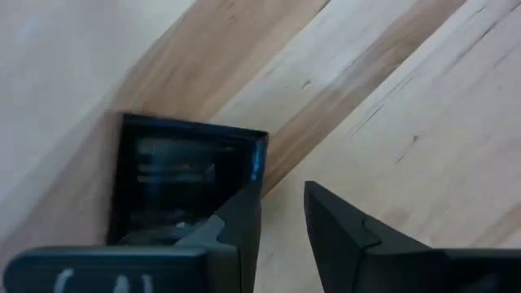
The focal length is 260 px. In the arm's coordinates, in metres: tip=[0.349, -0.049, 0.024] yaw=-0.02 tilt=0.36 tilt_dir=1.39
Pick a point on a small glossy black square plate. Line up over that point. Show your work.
Small glossy black square plate: pixel (183, 183)
Where the gripper would land: (281, 188)
Error right in the image ~ -0.047 m
Error up in the image ~ 0.002 m
Image right, in the arm's axes = (cos(yaw), sin(yaw)) = (cos(-0.02), sin(-0.02)) = (1.000, -0.020)
Image up, in the arm's axes = (-sin(yaw), cos(yaw)) = (0.020, 1.000)
Move = error right * image right + error up * image up = -0.047 * (1.000, -0.020) + 0.002 * (0.020, 1.000) = (-0.047, 0.003) m
Target = tip + move = (0.349, -0.049) + (-0.047, 0.003) = (0.302, -0.046) m
Distance to move = sqrt((-0.047)**2 + 0.003**2) = 0.047 m
Lined up before moving (within 0.02 m)? 0.047 >= 0.02, so no
